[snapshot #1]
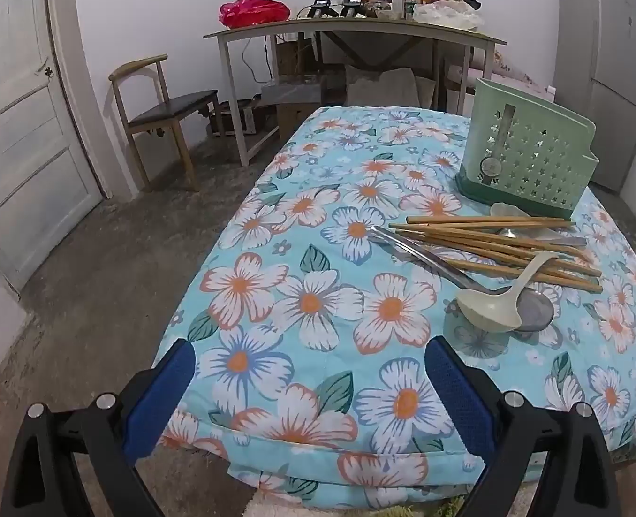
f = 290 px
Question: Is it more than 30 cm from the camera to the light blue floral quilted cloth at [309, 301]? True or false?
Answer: False.

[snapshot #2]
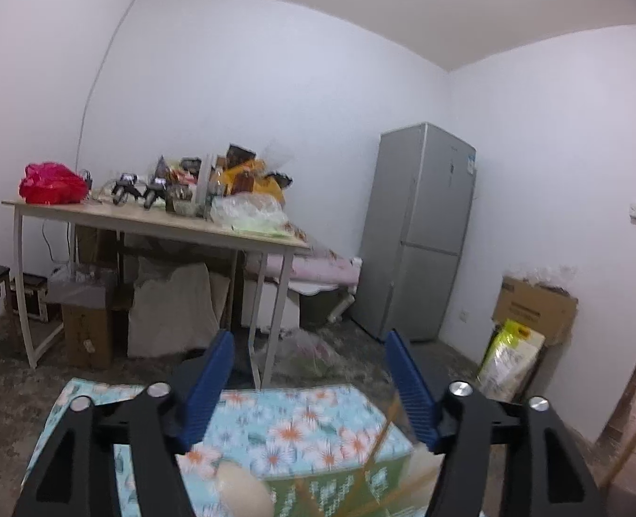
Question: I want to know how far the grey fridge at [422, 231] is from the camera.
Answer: About 193.9 cm.

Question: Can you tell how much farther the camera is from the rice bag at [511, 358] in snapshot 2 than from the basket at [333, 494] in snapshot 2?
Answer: About 98.6 cm.

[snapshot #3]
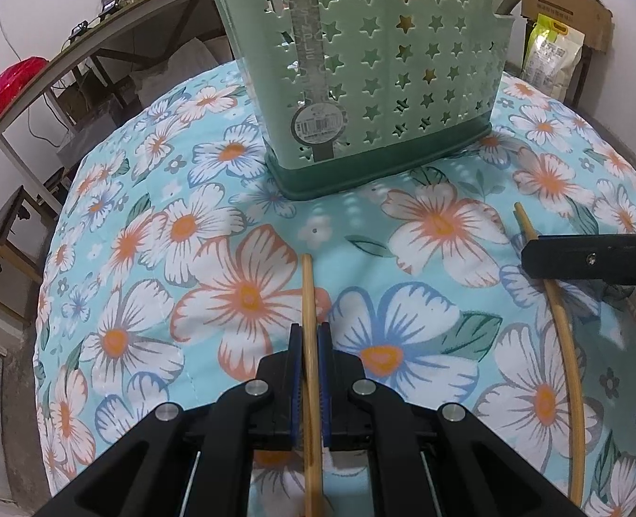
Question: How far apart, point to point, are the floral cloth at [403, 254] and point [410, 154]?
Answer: About 7.1 cm.

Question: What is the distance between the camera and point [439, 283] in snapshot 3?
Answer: About 12.3 cm.

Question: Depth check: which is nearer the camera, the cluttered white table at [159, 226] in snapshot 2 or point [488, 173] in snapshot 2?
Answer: The cluttered white table at [159, 226] in snapshot 2.

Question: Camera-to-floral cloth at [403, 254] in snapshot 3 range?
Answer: About 13.4 cm.

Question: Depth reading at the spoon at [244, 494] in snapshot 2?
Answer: About 13.1 cm.

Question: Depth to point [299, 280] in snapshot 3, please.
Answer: About 13.2 cm.

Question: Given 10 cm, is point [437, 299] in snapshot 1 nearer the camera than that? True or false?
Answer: False.

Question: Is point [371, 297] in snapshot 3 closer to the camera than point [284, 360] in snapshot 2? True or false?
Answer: True.

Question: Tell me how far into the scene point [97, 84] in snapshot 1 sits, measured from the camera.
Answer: About 87.1 cm.

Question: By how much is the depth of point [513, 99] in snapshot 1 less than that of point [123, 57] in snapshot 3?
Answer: 90.3 cm.

